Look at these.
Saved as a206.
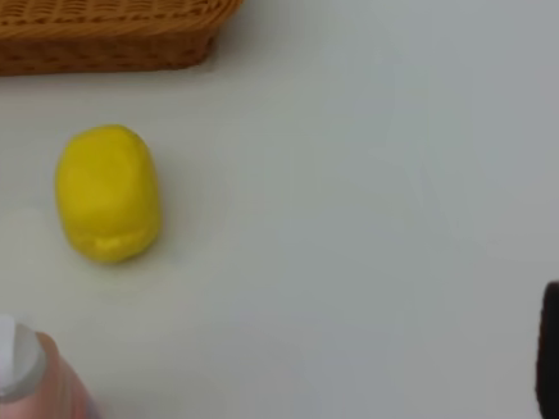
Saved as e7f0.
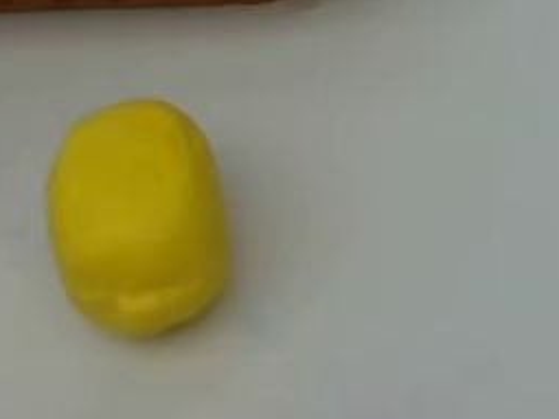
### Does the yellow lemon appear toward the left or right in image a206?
left

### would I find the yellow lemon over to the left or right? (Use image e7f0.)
left

